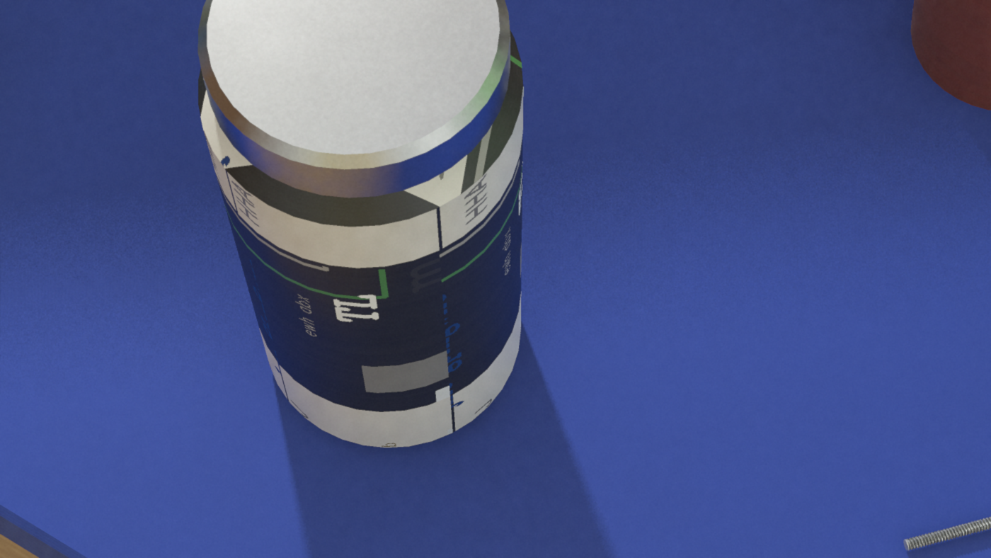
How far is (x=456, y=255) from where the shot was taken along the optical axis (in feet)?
1.300

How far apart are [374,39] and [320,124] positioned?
0.069 feet

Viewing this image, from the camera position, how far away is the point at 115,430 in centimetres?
48.7

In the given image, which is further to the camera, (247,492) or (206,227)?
(206,227)

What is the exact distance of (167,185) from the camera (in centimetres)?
51.7

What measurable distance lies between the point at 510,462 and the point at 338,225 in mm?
128

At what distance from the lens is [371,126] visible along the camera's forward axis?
35.9cm

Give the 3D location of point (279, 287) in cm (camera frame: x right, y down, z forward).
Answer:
(-4.6, 0.2, 41.1)

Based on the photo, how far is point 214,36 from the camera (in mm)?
367

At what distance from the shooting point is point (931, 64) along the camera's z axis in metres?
0.525

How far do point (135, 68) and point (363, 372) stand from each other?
0.144m

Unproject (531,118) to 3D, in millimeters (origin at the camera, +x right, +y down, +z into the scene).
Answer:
(10, -44, 526)

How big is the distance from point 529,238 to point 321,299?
4.53 inches

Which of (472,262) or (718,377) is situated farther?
(718,377)

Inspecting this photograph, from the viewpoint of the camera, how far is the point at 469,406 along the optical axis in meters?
0.472

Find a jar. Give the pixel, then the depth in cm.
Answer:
(373,202), 37.0 cm

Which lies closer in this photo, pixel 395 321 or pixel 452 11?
pixel 452 11

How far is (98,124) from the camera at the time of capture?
1.725 feet
